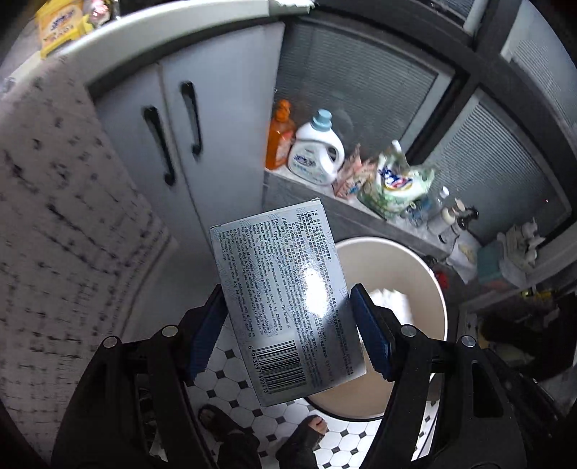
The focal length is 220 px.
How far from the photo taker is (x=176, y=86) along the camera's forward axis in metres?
0.191

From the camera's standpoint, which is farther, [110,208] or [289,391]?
[110,208]

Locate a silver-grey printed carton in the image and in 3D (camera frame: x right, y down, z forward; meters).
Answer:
[288,307], at (0.000, 0.038, 0.107)

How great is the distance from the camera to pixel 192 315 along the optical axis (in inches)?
3.32

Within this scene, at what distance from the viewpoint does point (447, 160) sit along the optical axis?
560 mm

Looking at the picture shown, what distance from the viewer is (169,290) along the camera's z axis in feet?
1.300

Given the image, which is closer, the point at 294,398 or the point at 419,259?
the point at 294,398

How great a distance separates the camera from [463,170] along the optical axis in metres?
0.554

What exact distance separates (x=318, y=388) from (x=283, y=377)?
0.022m

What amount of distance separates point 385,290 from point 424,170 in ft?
1.415

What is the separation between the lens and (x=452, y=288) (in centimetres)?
86.6

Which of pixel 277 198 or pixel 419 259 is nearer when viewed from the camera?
pixel 419 259

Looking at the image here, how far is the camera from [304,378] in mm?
99

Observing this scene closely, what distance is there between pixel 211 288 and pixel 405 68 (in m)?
0.889

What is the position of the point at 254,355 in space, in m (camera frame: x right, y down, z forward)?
(-0.017, 0.063, 0.099)

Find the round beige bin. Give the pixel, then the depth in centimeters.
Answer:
(414, 260), 28.1 centimeters

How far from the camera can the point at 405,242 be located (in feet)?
2.552

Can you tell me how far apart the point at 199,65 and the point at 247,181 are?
1.360 feet

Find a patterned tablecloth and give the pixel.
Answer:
[65, 224]

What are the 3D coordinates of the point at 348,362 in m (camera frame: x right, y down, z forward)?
(0.033, 0.072, 0.104)
